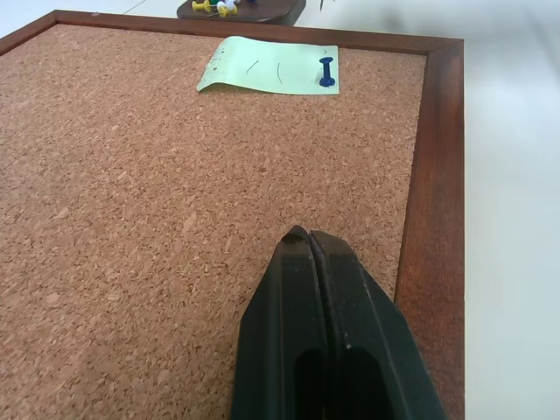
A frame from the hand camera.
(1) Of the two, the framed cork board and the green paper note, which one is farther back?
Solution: The green paper note.
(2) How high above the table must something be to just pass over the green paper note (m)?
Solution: About 0.018 m.
